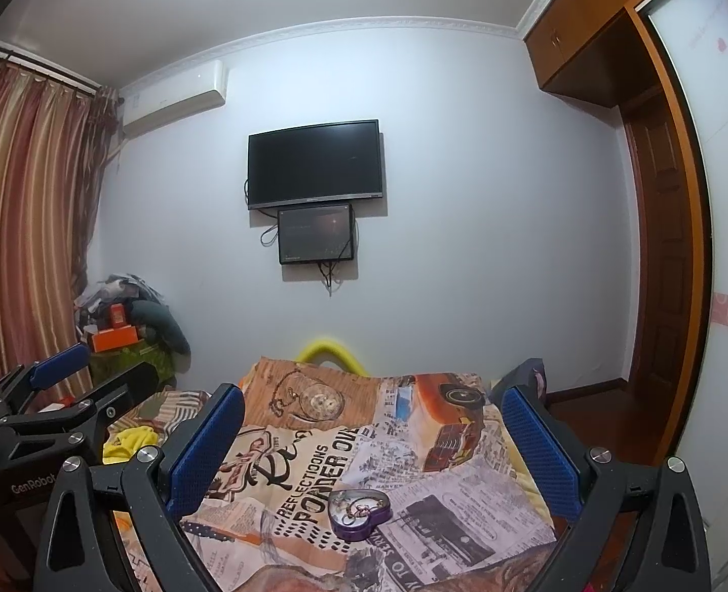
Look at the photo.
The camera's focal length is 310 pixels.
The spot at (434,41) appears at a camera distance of 1.45 m.
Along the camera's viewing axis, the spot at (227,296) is 1.69 m out.
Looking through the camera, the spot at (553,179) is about 1.52 m away.
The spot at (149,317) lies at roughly 1.47 m from the camera.
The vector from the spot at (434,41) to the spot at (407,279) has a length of 1.54 m.
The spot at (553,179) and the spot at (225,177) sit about 1.94 m from each other.
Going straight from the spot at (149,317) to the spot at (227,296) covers 0.50 m.
